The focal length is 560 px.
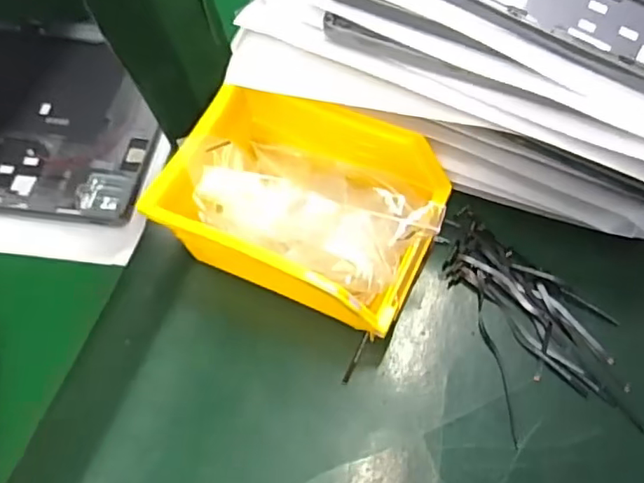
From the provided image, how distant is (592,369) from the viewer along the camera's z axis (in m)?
0.315

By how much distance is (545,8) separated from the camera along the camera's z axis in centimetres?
29.0

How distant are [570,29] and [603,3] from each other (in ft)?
0.098

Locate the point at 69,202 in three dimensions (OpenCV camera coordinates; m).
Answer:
(-0.166, -0.024, 0.405)

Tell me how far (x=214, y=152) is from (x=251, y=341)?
0.361 feet

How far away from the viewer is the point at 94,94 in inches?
17.56

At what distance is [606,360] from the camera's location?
1.041 ft

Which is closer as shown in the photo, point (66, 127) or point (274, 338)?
point (274, 338)

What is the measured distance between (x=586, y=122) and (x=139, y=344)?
27.9 centimetres

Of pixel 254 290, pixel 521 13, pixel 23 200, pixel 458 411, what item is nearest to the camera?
pixel 521 13

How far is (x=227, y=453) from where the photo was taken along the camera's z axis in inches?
12.37

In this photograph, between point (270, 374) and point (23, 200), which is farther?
point (23, 200)

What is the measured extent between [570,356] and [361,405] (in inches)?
5.10

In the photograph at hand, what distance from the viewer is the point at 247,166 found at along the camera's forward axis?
0.344 meters

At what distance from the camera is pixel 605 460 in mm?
293

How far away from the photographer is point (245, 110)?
1.173 feet

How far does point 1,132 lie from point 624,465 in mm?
468

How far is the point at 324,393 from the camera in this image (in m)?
0.324

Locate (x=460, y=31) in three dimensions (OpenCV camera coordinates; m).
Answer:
(0.073, -0.109, 0.292)

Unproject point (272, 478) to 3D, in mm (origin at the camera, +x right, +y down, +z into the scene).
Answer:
(-26, 132, 308)

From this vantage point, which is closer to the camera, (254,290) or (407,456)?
(407,456)

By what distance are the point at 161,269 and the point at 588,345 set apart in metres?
0.266

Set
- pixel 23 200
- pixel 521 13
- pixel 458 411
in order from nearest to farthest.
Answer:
pixel 521 13
pixel 458 411
pixel 23 200
